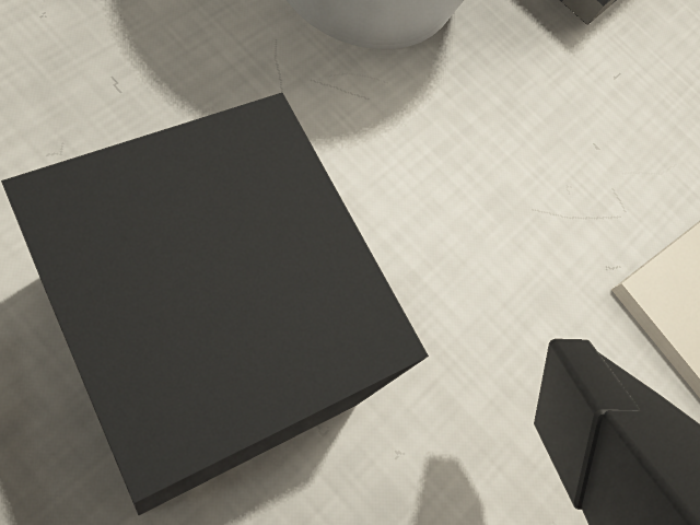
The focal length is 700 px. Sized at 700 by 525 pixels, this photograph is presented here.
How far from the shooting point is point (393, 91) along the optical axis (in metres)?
0.194

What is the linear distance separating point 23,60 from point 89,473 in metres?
0.100

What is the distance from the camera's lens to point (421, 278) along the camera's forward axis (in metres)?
0.174

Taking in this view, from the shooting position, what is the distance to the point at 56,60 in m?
0.170

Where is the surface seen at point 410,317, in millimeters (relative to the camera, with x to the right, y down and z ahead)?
(14, 13, 170)

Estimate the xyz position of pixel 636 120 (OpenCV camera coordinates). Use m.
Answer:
(0.084, -0.042, 0.212)

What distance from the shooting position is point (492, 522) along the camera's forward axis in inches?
6.16

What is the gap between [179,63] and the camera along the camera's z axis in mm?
179

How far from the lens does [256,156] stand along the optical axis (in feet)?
0.406

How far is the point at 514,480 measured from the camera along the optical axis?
0.161 meters

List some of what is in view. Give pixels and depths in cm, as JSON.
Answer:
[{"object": "block", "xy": [210, 292], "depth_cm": 11.2}]

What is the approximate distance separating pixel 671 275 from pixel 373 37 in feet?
0.329

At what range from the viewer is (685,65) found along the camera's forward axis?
0.744 feet

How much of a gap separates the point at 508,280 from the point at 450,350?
0.084 ft
